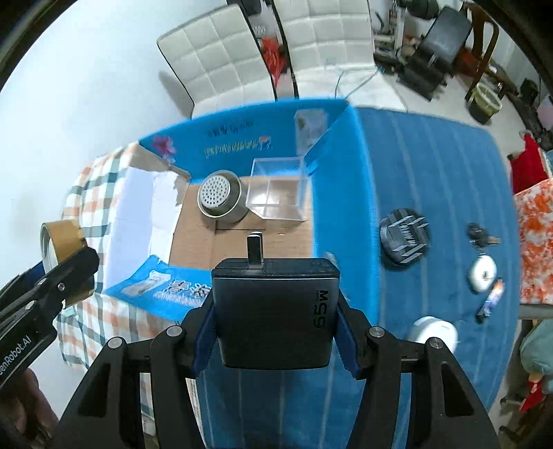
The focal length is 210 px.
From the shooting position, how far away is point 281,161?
0.287 meters

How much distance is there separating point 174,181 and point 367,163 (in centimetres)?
30.6

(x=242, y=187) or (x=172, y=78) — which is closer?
(x=242, y=187)

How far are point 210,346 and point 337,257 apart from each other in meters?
0.171

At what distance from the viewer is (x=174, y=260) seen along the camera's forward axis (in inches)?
12.90

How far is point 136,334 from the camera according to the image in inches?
12.88

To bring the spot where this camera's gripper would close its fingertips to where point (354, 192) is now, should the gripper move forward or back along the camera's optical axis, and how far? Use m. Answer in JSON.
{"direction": "forward", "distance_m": 0.064}

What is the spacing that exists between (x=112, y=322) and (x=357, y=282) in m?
0.499

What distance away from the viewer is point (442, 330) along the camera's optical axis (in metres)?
0.187

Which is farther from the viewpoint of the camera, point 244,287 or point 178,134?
point 178,134

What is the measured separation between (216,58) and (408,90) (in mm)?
1305

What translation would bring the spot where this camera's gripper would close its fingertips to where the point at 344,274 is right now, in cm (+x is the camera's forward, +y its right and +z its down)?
(7.5, 6.9, 0.4)

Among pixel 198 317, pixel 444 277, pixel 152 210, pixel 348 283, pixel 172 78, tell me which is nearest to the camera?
pixel 198 317

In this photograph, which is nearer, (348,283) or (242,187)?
(348,283)

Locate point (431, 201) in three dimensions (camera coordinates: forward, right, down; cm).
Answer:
(25.3, 23.5, -5.0)

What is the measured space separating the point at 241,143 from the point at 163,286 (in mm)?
228

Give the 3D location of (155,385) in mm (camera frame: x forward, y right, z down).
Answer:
(45, -36, 46)

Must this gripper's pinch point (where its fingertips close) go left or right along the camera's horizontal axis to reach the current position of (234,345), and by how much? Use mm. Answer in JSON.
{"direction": "left", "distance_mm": 21}

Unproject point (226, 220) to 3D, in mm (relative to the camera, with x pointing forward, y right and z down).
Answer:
(301, -69, -20)

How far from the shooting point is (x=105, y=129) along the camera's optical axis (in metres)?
0.548

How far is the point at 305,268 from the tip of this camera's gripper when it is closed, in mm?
40

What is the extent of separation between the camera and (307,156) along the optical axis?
27.9 cm

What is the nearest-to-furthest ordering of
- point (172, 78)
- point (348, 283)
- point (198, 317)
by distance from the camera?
1. point (198, 317)
2. point (348, 283)
3. point (172, 78)

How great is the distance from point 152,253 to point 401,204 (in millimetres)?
398

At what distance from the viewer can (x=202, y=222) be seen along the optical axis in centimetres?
33.0

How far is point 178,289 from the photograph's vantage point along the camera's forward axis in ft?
0.842

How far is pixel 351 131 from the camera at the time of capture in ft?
0.635
